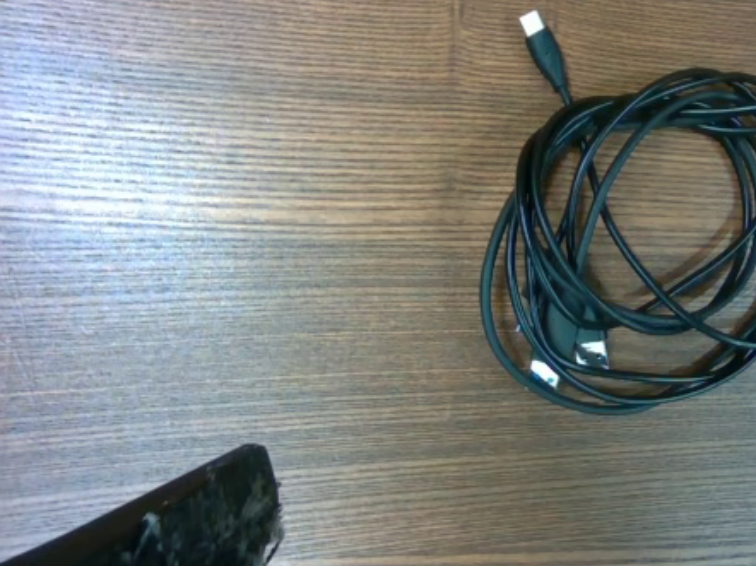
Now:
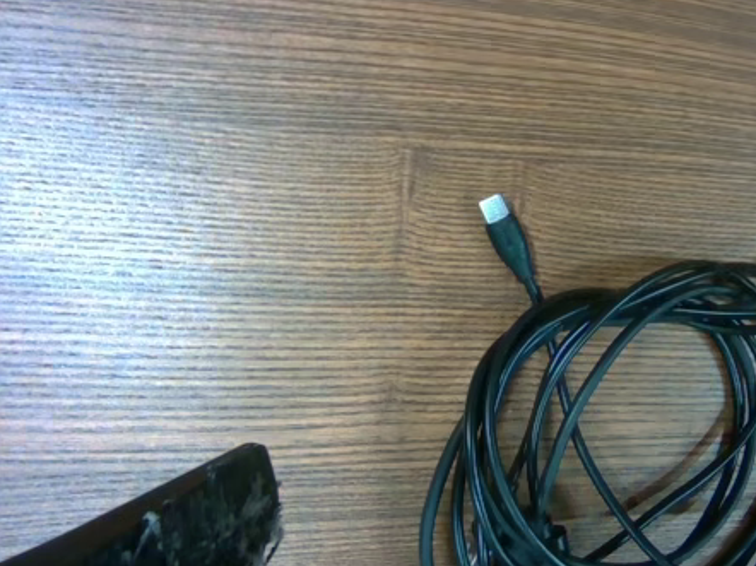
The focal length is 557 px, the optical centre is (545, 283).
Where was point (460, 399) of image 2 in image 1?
[508, 190]
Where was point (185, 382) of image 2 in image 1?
[286, 169]
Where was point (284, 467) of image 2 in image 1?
[367, 241]
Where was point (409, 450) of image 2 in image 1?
[467, 231]
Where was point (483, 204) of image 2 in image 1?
[522, 19]
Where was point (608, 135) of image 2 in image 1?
out of view
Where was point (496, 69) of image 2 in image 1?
out of view
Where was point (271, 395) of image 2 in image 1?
[353, 181]
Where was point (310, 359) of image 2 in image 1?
[384, 153]
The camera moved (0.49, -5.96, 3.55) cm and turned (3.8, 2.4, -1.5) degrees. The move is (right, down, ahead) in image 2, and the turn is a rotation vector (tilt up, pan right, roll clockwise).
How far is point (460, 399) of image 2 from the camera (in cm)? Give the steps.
Match in image 1: (508, 190)
Lens distortion: small
With the camera's turn undone = (508, 190) rotated by (-3.8, -2.4, 1.5) degrees = (487, 226)
Disparity in y = 226 - 399 = -173 px
Pixels from centre = 226 - 283 = -57 px
Depth = (focal length * move down - pixels from centre * move ahead) / disparity = (557 * (-5.96) - (-57) * 3.55) / (-173) = (-3319.72 - (-202.35)) / (-173) = -3117.37 / (-173) = 18.0 cm
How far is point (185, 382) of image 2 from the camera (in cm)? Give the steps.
Match in image 1: (286, 169)
Lens distortion: small
With the camera's turn undone = (286, 169) rotated by (-3.8, -2.4, 1.5) degrees = (263, 198)
Disparity in y = 198 - 382 = -184 px
Pixels from centre = 198 - 283 = -85 px
Depth = (focal length * move down - pixels from centre * move ahead) / disparity = (557 * (-5.96) - (-85) * 3.55) / (-184) = (-3319.72 - (-301.75)) / (-184) = -3017.97 / (-184) = 16.4 cm
